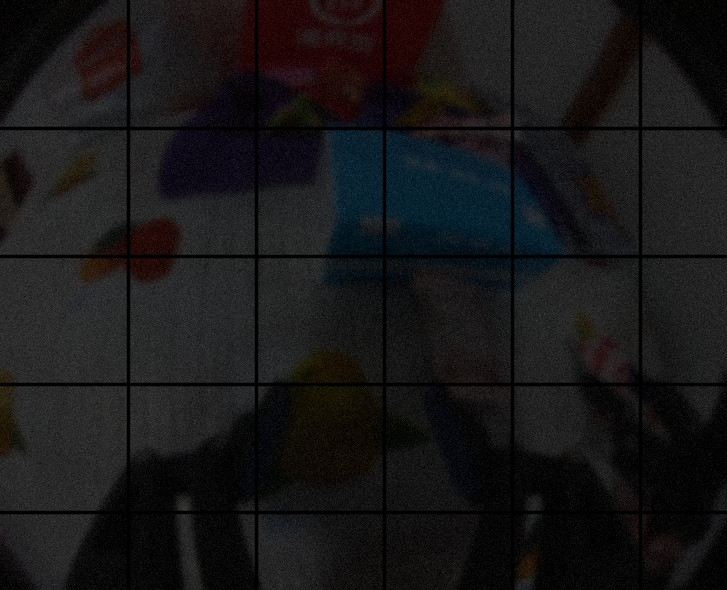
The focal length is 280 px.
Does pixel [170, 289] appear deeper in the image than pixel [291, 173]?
No.

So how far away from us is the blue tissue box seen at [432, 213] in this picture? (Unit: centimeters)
11.7

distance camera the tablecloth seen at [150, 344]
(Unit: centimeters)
11.3

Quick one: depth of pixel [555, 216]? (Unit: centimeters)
23.2

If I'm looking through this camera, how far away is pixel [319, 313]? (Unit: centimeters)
14.4

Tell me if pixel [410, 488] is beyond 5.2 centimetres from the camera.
Yes.

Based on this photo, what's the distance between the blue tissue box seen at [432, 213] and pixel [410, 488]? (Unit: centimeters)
12.8

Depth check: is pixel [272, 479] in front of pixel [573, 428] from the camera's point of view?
Yes.

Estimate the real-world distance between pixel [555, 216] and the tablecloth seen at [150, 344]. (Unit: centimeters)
36.0

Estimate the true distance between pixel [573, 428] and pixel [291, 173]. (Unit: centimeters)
27.3

